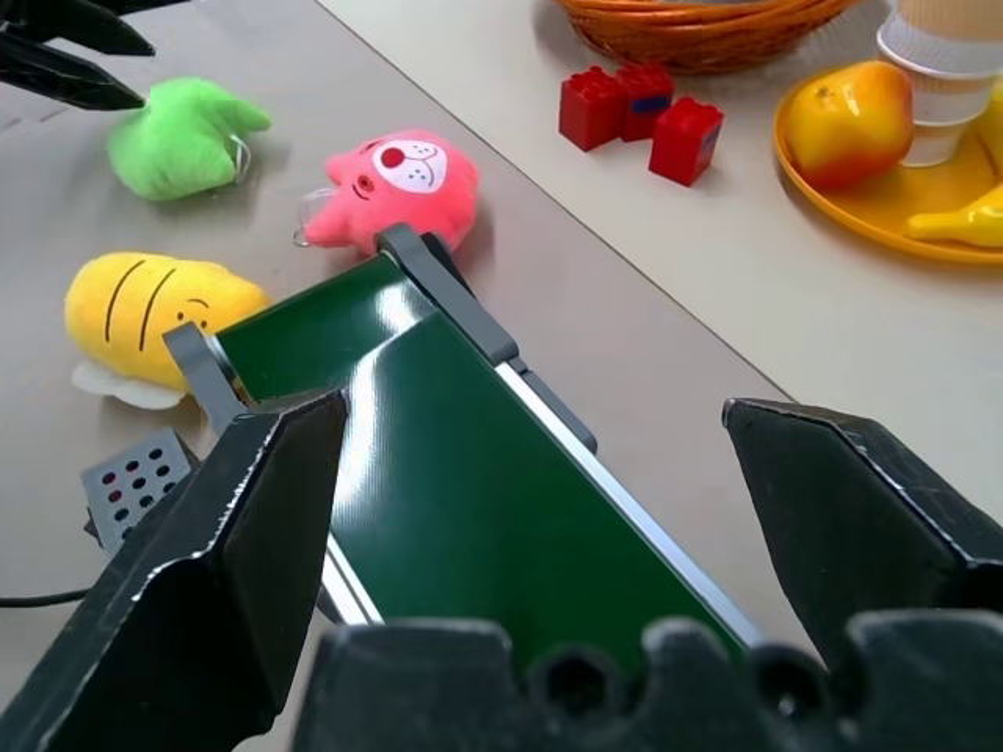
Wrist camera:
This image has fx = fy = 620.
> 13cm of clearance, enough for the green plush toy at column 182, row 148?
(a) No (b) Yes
(b) Yes
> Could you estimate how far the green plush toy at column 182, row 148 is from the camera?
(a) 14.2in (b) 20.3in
(a) 14.2in
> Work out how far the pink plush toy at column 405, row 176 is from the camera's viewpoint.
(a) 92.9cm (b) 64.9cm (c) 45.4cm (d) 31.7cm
(d) 31.7cm
